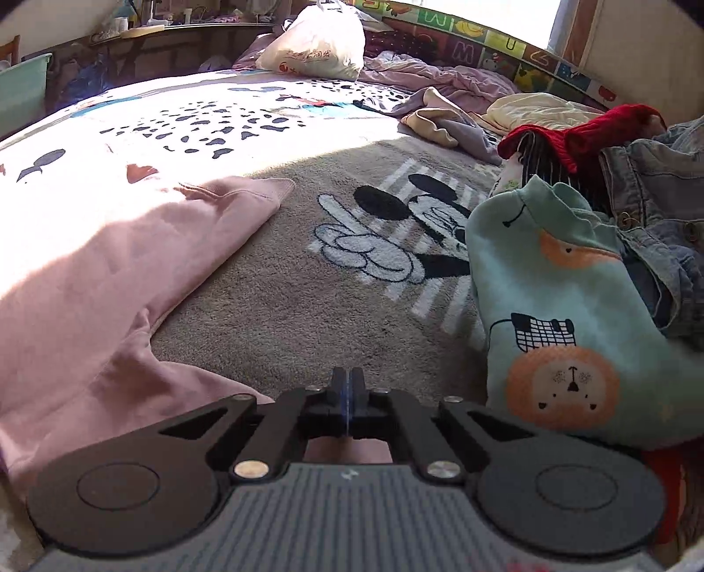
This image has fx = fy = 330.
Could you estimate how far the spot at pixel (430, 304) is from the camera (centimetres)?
24.3 cm
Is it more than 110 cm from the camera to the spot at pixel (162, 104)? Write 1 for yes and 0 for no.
0
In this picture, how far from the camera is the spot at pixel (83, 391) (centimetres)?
12.9 cm
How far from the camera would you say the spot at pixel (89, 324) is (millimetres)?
162 mm
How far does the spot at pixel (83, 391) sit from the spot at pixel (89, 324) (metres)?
0.053 m
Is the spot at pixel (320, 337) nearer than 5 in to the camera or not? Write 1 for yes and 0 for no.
0
